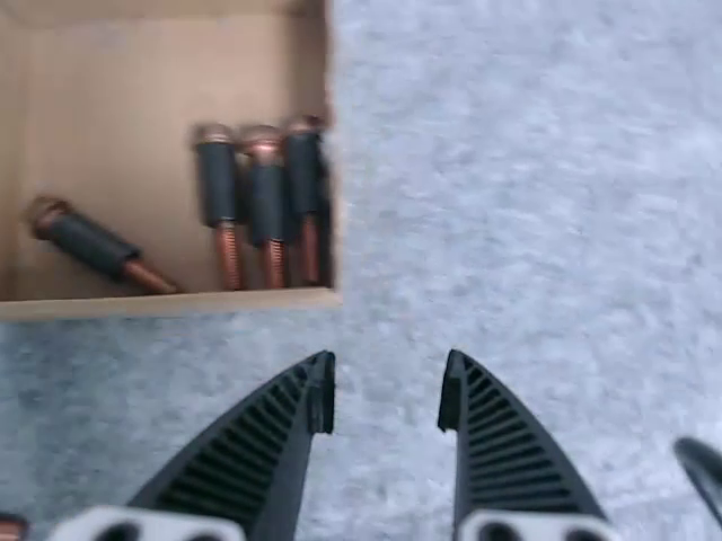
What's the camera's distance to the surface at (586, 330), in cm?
~23 cm

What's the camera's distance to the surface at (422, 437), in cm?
~23 cm

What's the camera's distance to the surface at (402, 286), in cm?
~24 cm

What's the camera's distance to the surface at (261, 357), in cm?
~23 cm

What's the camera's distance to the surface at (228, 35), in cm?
~26 cm

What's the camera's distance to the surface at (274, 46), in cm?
~26 cm

